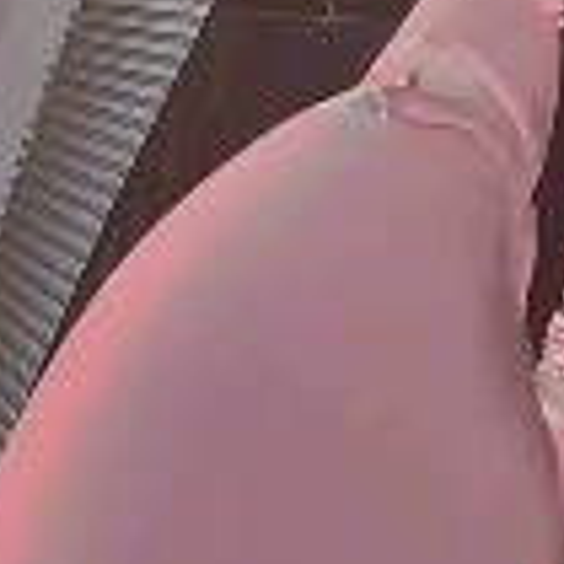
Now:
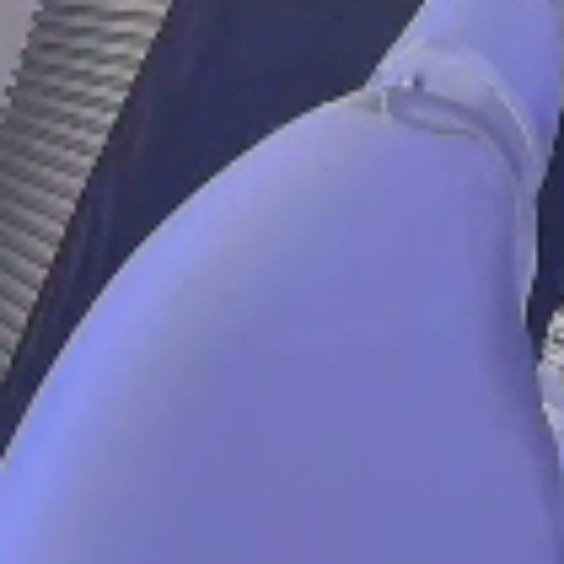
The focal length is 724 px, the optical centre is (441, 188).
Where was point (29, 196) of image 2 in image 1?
[59, 211]
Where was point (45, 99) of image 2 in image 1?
[75, 115]
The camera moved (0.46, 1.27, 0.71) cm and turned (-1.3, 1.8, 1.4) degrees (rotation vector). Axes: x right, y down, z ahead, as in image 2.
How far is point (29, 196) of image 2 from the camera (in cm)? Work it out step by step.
Same point in image 1: (59, 211)
Lens distortion: too large to triangulate
Depth by eye: about 127.7 cm
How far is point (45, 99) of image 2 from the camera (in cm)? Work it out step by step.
Same point in image 1: (75, 115)
Lens distortion: too large to triangulate
Depth by eye: about 133.8 cm
